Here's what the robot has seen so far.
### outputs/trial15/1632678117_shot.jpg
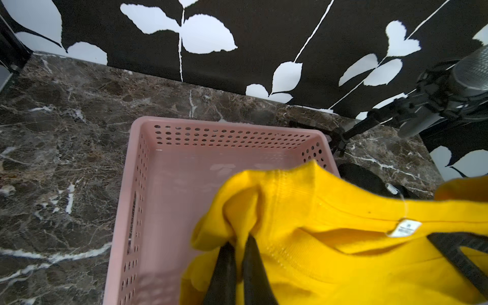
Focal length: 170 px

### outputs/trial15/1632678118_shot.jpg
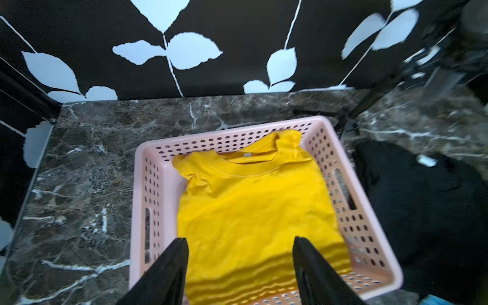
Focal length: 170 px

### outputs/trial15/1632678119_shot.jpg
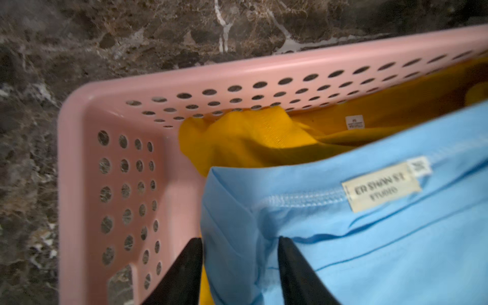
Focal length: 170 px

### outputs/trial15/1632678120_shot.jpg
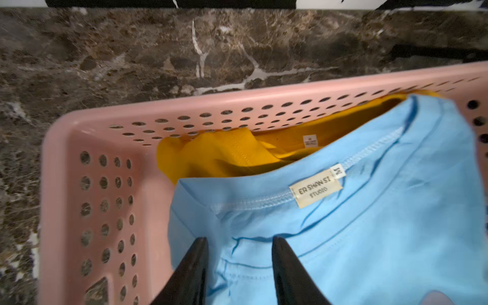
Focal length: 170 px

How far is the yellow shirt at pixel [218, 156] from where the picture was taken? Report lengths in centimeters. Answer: 13.5 cm
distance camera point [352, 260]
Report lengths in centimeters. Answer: 12.8 cm
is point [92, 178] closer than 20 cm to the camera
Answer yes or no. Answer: Yes
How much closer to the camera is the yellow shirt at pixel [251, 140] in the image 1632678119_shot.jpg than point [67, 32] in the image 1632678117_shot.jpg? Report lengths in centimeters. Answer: 17.9 cm
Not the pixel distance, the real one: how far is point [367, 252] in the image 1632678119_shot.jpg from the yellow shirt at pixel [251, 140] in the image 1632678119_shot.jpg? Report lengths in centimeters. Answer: 9.4 cm
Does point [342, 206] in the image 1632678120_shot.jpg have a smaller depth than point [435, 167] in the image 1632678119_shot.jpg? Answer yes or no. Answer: No
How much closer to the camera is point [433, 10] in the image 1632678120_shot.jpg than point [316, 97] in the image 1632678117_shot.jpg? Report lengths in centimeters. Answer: 23.3 cm
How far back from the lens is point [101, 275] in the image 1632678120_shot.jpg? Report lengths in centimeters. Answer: 10.4 cm
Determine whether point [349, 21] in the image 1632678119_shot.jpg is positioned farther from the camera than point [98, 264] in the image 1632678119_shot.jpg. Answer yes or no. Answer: Yes
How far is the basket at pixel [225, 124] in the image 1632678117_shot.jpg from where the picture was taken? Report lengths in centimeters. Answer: 27.7 cm
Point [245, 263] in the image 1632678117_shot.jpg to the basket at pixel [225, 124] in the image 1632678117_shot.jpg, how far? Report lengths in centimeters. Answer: 22.4 cm
